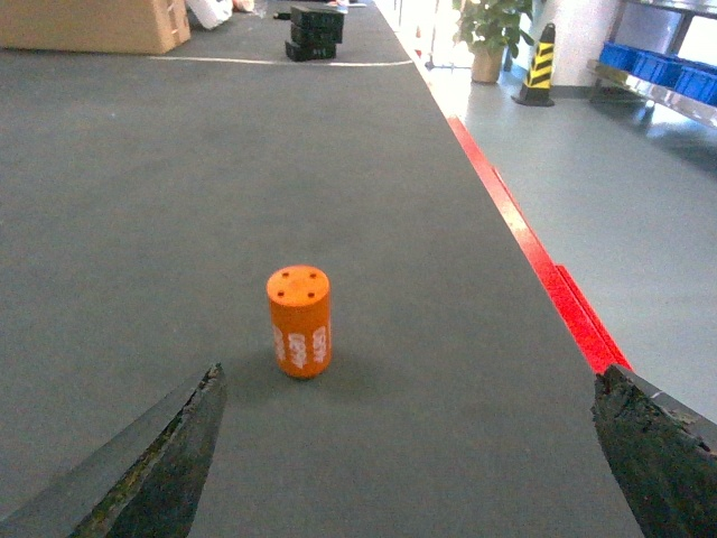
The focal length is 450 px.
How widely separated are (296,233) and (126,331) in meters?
0.22

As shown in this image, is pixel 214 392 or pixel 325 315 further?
pixel 325 315

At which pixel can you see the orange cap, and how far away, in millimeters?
[299,321], 309 millimeters

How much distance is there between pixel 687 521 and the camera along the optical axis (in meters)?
0.07

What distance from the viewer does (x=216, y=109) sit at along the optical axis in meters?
0.91

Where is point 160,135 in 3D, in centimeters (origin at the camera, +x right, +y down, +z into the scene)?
(-36.1, -25.3, 78.3)

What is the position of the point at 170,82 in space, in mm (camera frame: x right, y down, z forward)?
(-465, -468, 1061)

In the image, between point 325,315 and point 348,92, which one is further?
point 348,92

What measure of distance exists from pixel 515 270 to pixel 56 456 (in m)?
0.43

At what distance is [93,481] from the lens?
0.218 ft

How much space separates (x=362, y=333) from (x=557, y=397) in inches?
6.51

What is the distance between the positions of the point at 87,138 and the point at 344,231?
0.53 metres

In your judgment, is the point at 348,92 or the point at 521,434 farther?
the point at 348,92

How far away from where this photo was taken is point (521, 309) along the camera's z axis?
0.43 meters

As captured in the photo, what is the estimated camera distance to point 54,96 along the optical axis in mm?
937

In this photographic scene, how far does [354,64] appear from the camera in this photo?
4.138 feet

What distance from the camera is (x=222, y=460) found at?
294mm

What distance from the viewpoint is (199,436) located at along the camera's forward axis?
87 mm
